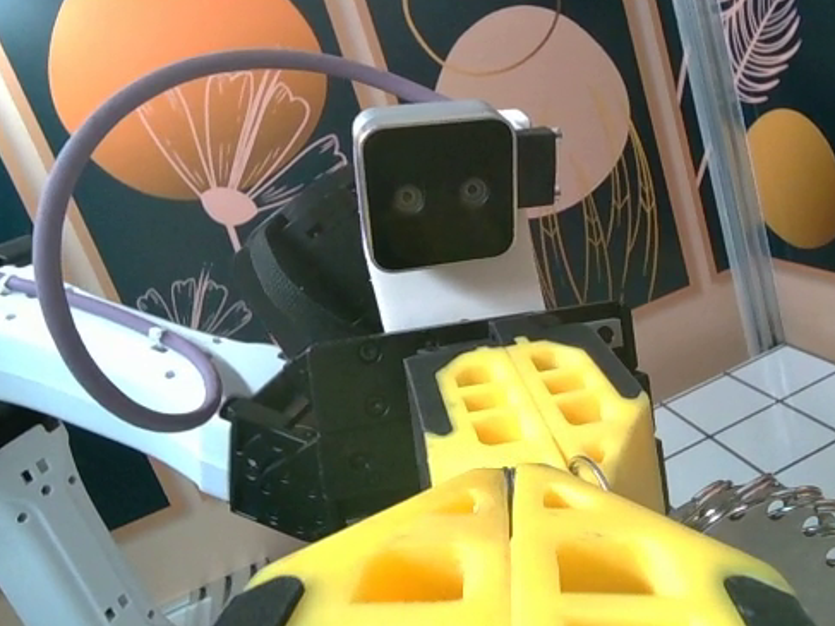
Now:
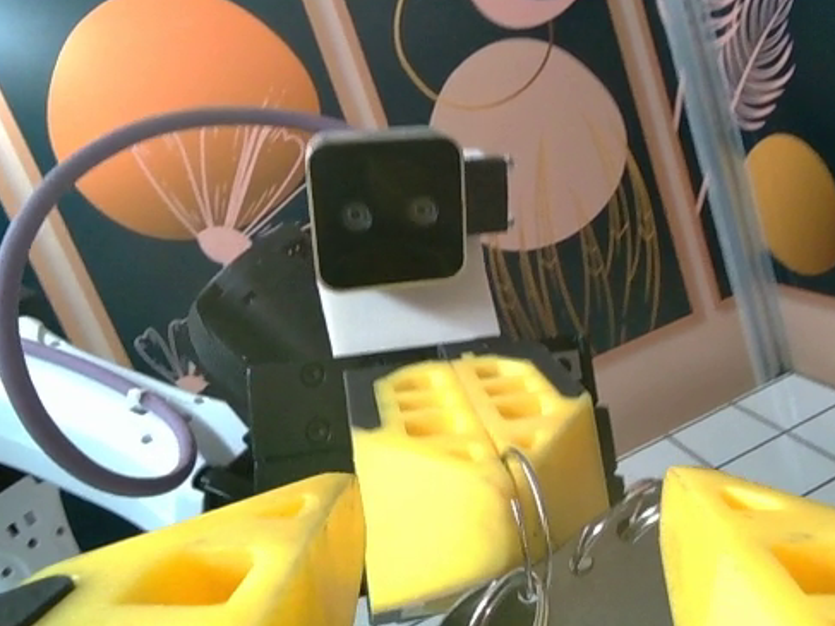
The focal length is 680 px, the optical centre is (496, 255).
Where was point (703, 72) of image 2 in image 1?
[708, 45]
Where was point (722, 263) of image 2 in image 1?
[720, 236]
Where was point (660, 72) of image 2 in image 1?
[665, 44]
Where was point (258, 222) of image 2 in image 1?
[261, 183]
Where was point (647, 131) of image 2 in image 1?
[650, 102]
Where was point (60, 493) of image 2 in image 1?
[72, 439]
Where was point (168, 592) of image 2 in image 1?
on the gripper
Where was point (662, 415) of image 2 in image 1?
[657, 385]
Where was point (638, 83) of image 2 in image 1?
[643, 54]
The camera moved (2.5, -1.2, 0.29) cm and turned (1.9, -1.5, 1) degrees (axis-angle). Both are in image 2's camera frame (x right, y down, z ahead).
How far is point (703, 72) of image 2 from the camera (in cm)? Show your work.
Same point in image 1: (708, 45)
Lens distortion: small
Without the rotation = (708, 45) rotated by (-1.9, 1.5, -1) degrees = (722, 64)
Parallax in x = 722 - 703 = 19 px
Pixels from centre = 722 - 496 = 226 px
Depth = (focal length * move right - pixels from centre * move ahead) / parallax = (680 * 2.5 - 226 * 0.29) / 19 = (1700 - 65.54) / 19 = 1634.46 / 19 = 86.0 cm
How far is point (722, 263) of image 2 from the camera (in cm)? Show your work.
Same point in image 1: (720, 236)
Lens distortion: small
Without the rotation = (720, 236) rotated by (-1.9, 1.5, -1) degrees = (740, 254)
Parallax in x = 740 - 722 = 18 px
Pixels from centre = 740 - 496 = 244 px
Depth = (focal length * move right - pixels from centre * move ahead) / parallax = (680 * 2.5 - 244 * 0.29) / 18 = (1700 - 70.76) / 18 = 1629.24 / 18 = 90.5 cm
